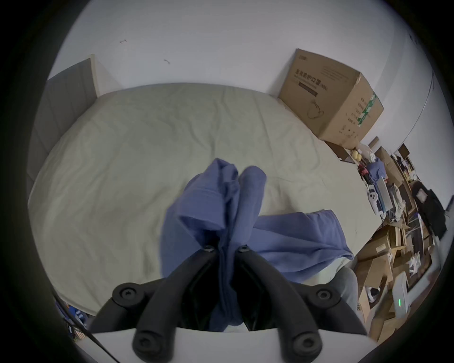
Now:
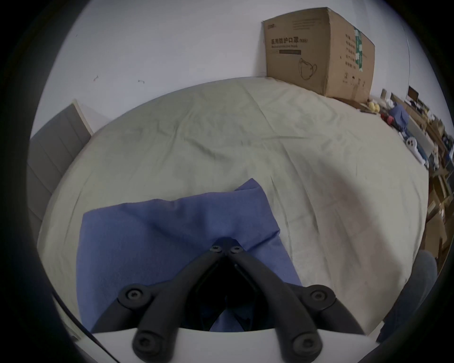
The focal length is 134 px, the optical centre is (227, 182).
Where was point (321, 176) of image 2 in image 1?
[293, 208]
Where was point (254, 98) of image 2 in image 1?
[267, 132]
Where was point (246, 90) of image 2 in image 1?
[262, 116]
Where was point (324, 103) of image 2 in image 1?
[315, 148]
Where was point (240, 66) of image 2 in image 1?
[259, 80]
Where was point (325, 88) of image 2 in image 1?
[321, 133]
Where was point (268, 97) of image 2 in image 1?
[277, 133]
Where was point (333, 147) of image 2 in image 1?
[306, 191]
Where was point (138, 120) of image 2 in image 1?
[168, 112]
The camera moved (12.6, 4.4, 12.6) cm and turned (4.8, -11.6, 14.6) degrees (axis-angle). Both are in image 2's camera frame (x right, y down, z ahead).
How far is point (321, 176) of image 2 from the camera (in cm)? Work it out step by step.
In image 1: (293, 208)
Lens distortion: too large to triangulate
Estimated depth ≈ 13.7 cm
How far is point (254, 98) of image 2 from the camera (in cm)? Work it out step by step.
In image 1: (267, 132)
Lens distortion: too large to triangulate
Estimated depth ≈ 34.0 cm
